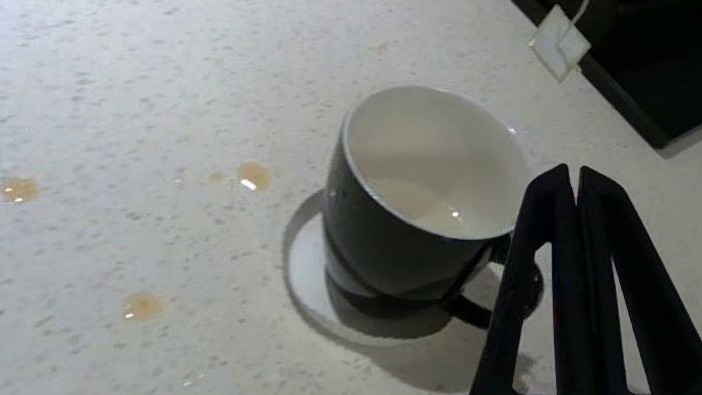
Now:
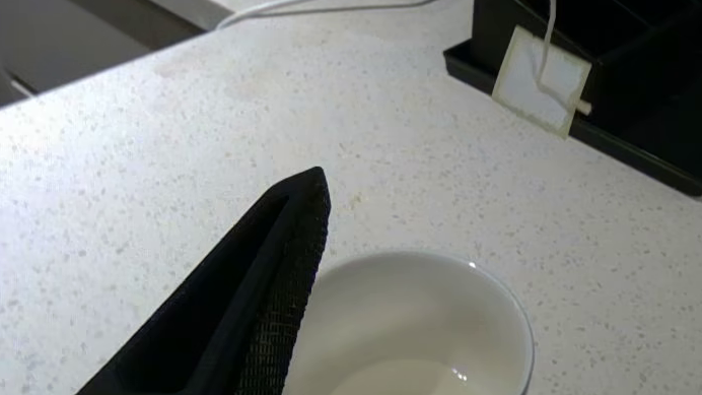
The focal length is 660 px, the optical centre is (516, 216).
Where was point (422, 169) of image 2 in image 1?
[443, 42]
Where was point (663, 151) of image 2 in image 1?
[643, 103]
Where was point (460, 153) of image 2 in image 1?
[477, 42]
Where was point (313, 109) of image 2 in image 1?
out of view
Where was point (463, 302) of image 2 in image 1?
[483, 149]
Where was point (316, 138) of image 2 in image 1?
out of view
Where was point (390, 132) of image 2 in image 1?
[422, 0]
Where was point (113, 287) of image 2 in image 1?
[159, 42]
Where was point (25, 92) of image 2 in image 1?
out of view
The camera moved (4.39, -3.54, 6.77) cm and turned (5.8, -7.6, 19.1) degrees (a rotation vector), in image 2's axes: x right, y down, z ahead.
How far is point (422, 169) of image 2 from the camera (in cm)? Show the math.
In image 1: (443, 42)
Lens distortion: small
With the camera's turn undone = (443, 42) rotated by (-5.8, 7.6, -19.1) degrees = (489, 130)
Disparity in x = 489 − 422 = 67 px
Pixels from centre = 489 − 516 = -27 px
Depth = (focal length × move right − pixels from centre × move ahead) ÷ disparity = (660 × 4.39 − (-27) × 6.77) ÷ 67 = (2897.4 − (-182.79)) ÷ 67 = 3080.19 ÷ 67 = 46.0 cm
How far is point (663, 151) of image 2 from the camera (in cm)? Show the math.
In image 1: (643, 103)
Lens distortion: small
With the camera's turn undone = (643, 103) rotated by (-5.8, 7.6, -19.1) degrees = (698, 117)
Disparity in x = 698 − 663 = 35 px
Pixels from centre = 698 − 516 = 182 px
Depth = (focal length × move right − pixels from centre × move ahead) ÷ disparity = (660 × 4.39 − 182 × 6.77) ÷ 35 = (2897.4 − 1232.14) ÷ 35 = 1665.26 ÷ 35 = 47.6 cm
